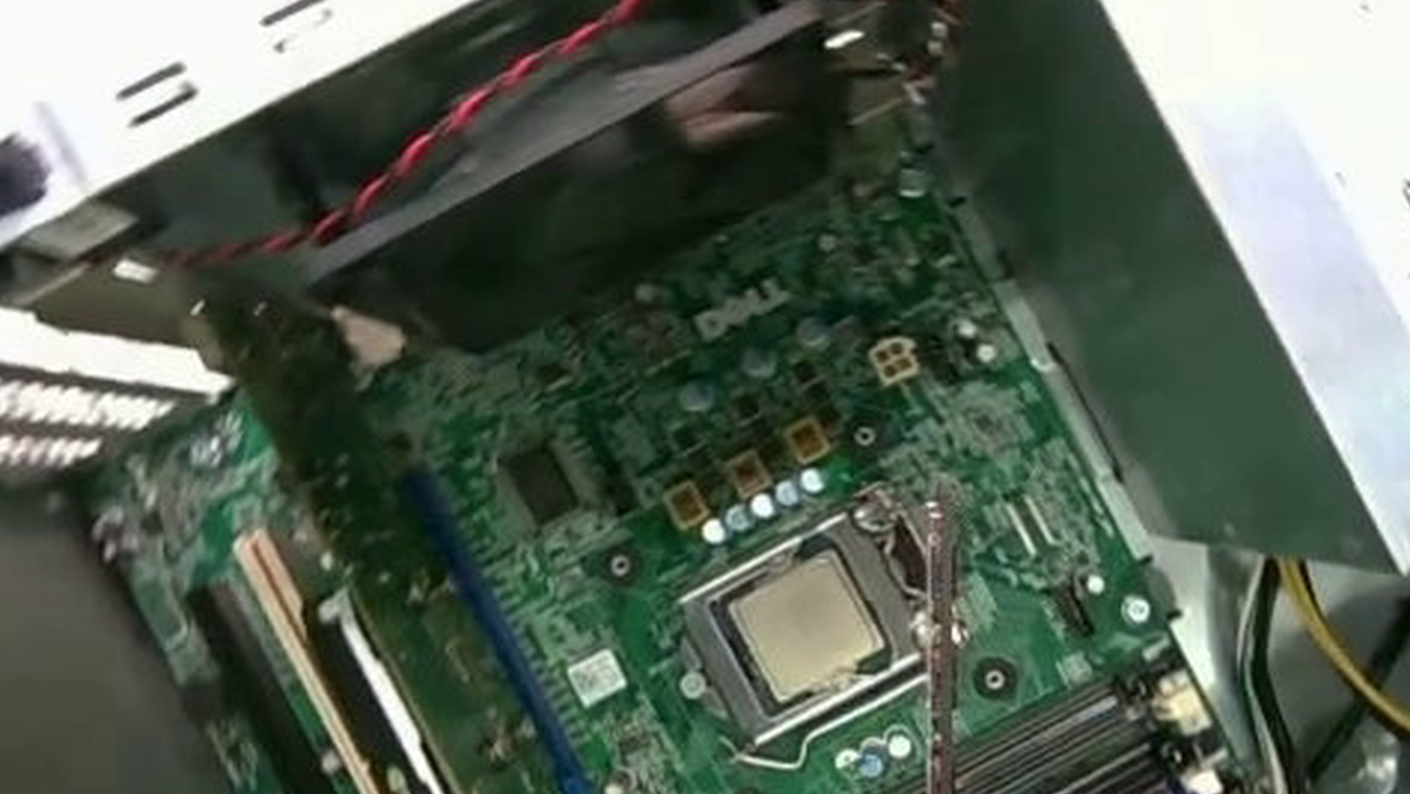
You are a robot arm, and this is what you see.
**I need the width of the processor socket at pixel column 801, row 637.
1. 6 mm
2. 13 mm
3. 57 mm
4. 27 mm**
3.

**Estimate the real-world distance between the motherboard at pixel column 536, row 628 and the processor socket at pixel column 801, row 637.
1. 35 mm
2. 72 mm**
2.

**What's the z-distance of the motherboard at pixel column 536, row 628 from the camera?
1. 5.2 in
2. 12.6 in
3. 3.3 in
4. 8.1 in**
2.

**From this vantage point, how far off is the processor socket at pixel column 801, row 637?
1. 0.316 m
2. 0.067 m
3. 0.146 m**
1.

